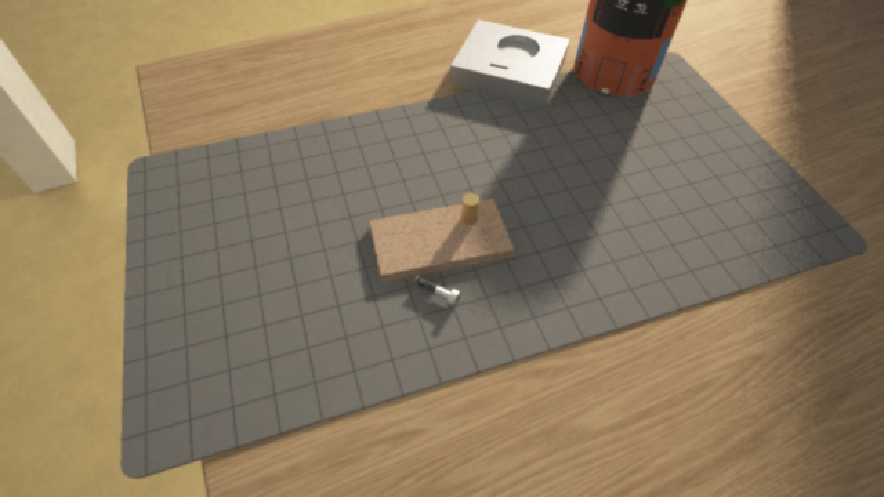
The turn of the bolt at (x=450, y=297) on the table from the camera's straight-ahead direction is 62°.
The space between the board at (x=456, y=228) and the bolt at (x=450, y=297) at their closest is 5mm.
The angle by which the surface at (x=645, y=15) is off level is 90°.
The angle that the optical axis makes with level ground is 54°.
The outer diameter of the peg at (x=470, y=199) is 11mm.
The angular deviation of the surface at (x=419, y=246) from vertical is 90°.
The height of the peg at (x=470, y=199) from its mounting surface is 21mm.
